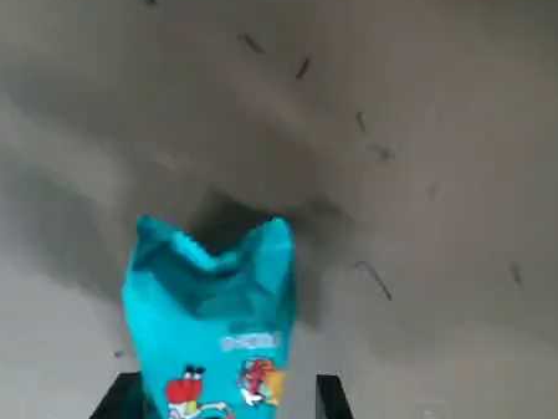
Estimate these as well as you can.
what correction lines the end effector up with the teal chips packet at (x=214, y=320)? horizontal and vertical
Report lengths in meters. 0.003 metres left, 0.031 metres up
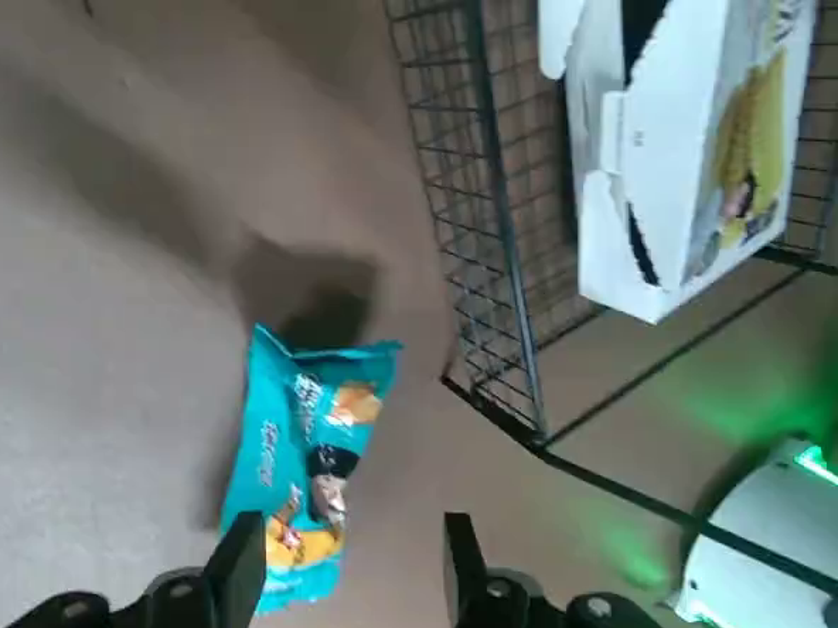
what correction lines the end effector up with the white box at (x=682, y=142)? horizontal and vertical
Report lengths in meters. 0.105 metres right, 0.116 metres up
